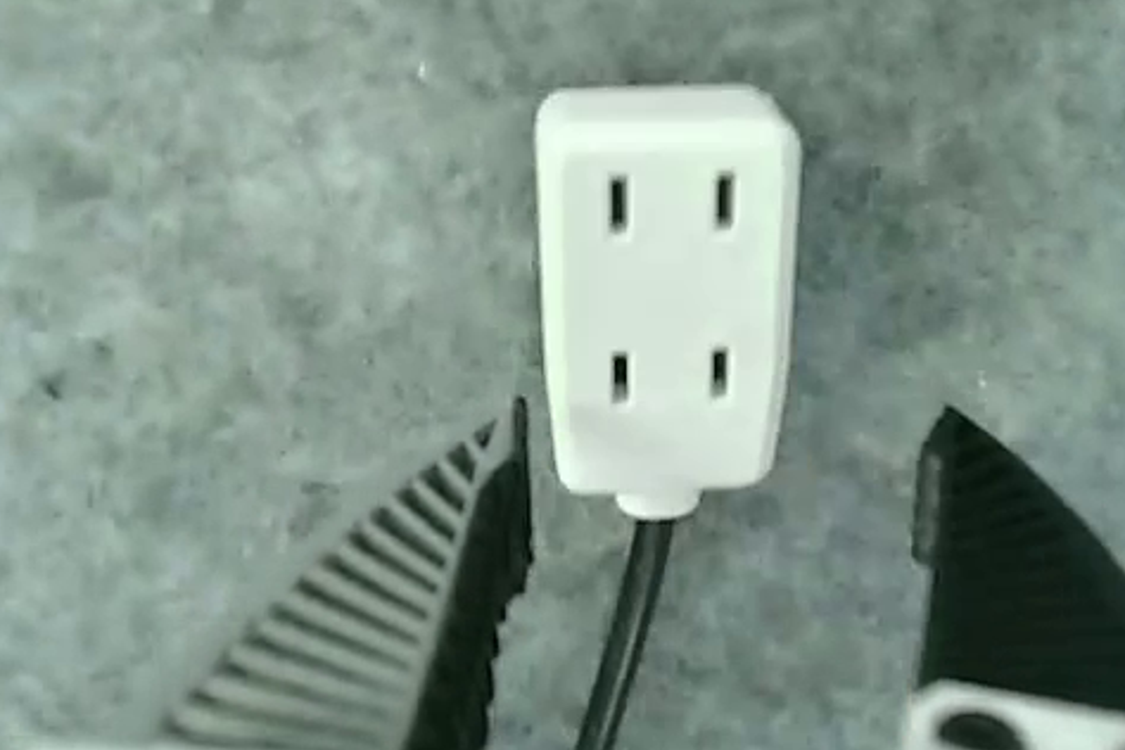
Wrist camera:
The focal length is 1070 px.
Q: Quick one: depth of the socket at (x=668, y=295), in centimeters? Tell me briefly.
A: The range from the camera to the socket at (x=668, y=295) is 12.4 centimeters.
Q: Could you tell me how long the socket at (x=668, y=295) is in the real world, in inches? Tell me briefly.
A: Based on the photo, the length of the socket at (x=668, y=295) is estimated at 2.1 inches.
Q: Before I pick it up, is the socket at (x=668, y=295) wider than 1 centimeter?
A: yes
